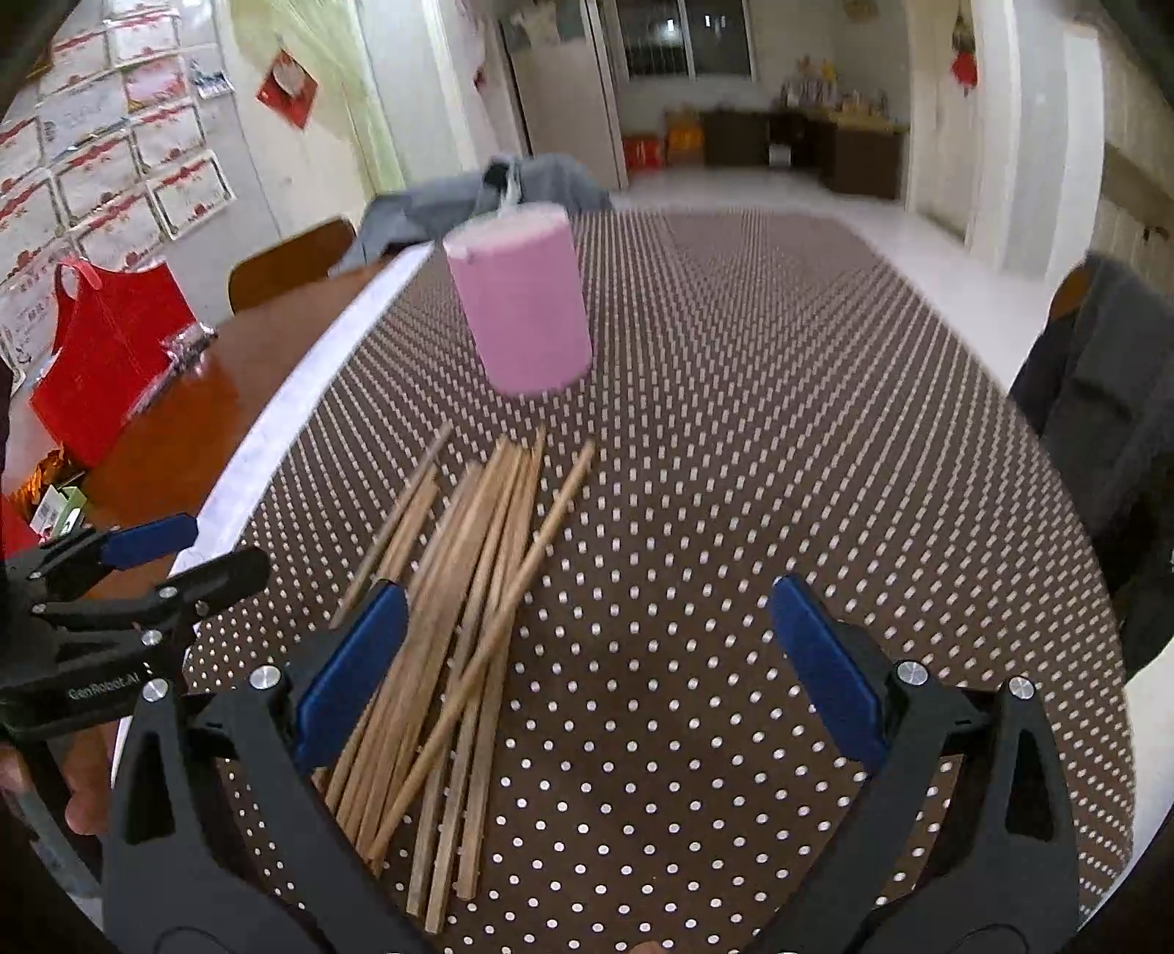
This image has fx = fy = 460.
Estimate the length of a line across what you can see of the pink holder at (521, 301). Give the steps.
True span: about 8.1 cm
Edge pixels: (464, 315), (582, 288)
Span in pixels = sqrt((582 - 464)^2 + (315 - 288)^2) = 121 px
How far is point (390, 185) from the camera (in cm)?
172.2
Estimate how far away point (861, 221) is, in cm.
232.3
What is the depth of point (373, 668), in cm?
8.6
